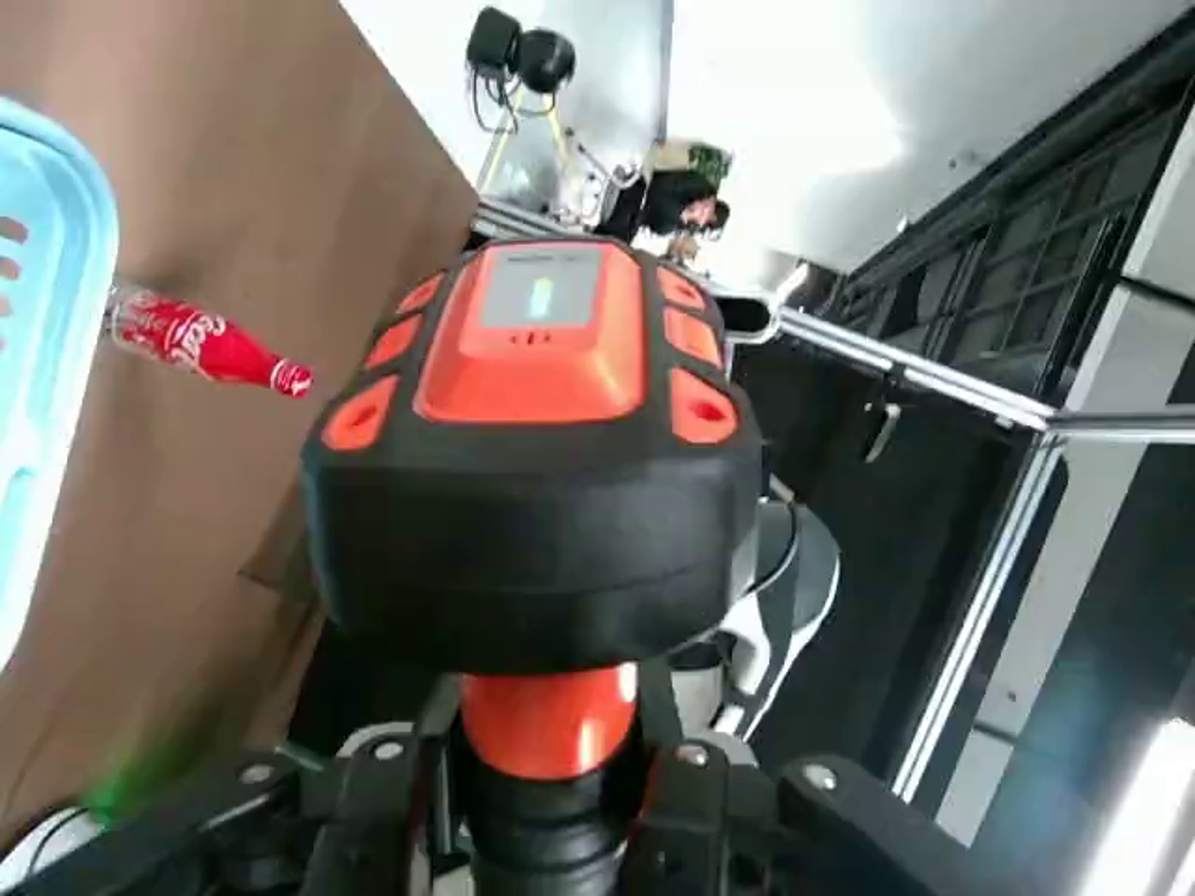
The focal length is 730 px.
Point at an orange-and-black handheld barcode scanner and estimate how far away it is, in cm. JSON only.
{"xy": [533, 465], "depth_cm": 9.0}
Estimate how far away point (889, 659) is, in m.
1.343
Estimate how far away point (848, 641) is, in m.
1.347
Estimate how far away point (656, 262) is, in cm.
14.5
